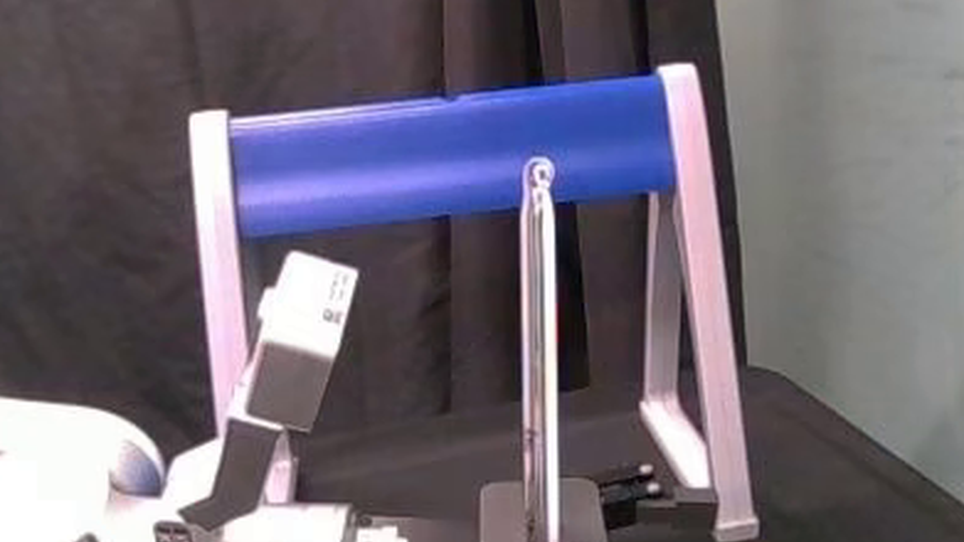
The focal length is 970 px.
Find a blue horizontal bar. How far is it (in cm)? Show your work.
Pixel: (412, 158)
Edge pixels: (236, 179), (670, 131)
Span in the image = √((670 - 236)² + (179 - 131)²) = 437 px
True span ≈ 25.6 cm
Distance = focal length × true span / span in the image = 970 × 25.6 / 437 = 56.8 cm
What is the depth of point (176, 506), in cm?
34.9
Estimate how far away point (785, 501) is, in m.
0.614
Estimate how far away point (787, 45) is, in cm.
124.3
